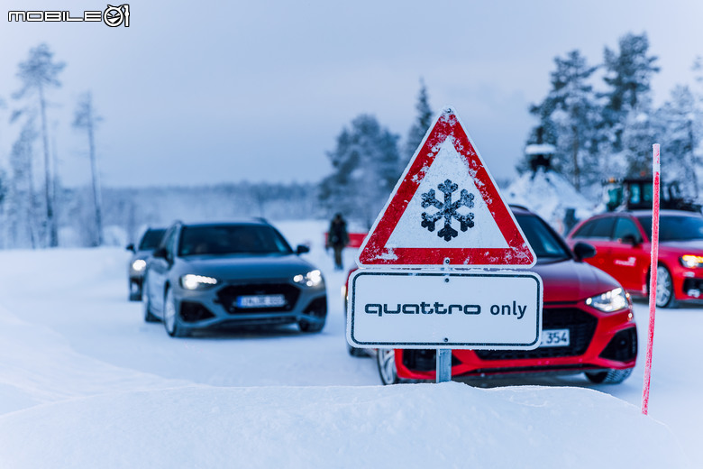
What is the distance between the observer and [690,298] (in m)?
12.8

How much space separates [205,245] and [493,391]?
8.43 m

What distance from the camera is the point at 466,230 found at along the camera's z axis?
355 centimetres

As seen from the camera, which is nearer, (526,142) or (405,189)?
(405,189)

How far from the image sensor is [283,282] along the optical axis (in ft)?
35.0

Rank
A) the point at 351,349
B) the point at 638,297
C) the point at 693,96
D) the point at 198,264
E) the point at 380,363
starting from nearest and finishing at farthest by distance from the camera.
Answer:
the point at 380,363
the point at 351,349
the point at 198,264
the point at 638,297
the point at 693,96

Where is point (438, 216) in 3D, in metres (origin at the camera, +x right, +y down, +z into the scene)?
(0.36, -0.08, 3.57)

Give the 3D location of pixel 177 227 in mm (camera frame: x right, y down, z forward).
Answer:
(-2507, -97, 12258)

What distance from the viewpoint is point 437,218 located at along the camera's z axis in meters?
3.56

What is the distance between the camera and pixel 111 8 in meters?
11.1

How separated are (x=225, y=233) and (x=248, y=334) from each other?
5.37 ft

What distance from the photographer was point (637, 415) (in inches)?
143

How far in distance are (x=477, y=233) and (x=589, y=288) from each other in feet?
11.2

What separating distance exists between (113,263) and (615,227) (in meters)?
19.7

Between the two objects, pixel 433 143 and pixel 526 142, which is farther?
pixel 526 142

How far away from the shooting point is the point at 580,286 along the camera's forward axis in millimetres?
6641

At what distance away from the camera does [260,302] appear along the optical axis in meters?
10.5

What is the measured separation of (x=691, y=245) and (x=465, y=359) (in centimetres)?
827

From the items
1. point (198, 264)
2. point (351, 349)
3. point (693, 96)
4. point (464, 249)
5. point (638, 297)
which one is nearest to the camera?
point (464, 249)

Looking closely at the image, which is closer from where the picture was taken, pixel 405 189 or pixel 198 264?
pixel 405 189

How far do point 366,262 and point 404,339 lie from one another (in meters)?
0.36

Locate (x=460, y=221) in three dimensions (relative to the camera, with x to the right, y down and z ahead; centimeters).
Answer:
(45, -5, 356)

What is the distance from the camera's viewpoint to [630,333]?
6.68 metres
